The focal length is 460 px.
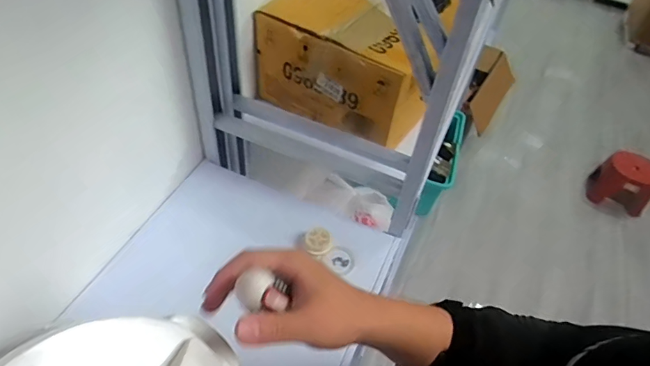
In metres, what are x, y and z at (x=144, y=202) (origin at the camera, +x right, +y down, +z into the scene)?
(-0.313, 0.034, 0.789)

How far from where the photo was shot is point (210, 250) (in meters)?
0.82

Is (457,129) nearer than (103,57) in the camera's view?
No

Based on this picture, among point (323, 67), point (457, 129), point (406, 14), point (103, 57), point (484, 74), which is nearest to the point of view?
point (406, 14)

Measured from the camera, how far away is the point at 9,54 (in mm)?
672

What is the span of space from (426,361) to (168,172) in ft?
1.85

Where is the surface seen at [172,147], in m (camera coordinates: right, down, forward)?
(-0.266, -0.061, 0.793)

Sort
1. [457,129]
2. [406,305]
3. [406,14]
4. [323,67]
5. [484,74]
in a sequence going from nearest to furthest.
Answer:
[406,305] → [406,14] → [323,67] → [457,129] → [484,74]

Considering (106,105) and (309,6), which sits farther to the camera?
(309,6)

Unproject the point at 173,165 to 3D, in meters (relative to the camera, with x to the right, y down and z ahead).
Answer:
(-0.265, -0.031, 0.799)

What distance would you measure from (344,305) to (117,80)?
56.6 cm

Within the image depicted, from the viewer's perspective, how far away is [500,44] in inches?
98.78

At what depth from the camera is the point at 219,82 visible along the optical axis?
81.5cm

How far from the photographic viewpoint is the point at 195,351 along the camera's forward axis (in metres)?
0.32

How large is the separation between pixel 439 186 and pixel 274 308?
1501mm

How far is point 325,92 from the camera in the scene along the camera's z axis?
3.020 feet

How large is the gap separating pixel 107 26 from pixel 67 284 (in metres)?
0.41

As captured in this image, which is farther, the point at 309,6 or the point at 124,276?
the point at 309,6

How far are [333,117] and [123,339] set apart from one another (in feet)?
2.33

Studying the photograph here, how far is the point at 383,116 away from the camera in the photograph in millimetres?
881

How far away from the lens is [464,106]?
89.98 inches

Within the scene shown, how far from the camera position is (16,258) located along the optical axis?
0.70 meters

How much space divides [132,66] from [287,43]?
30.1 cm
